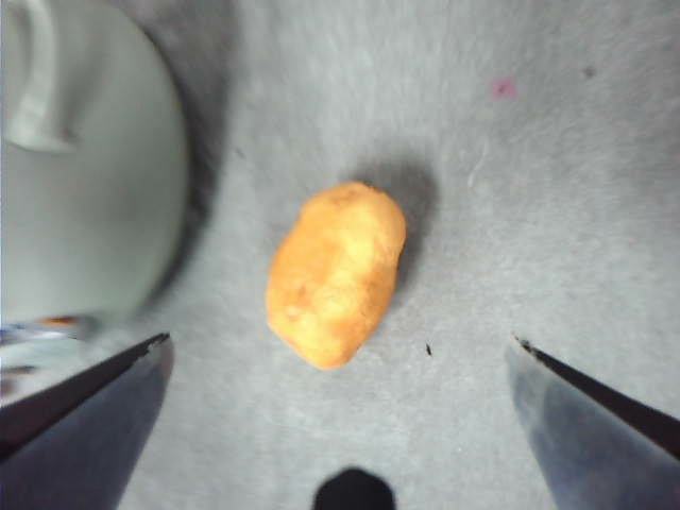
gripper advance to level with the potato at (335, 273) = 8.2 centimetres
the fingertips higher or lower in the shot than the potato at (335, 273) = lower
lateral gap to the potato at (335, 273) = left: 0.6 centimetres
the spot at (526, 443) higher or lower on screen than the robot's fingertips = lower
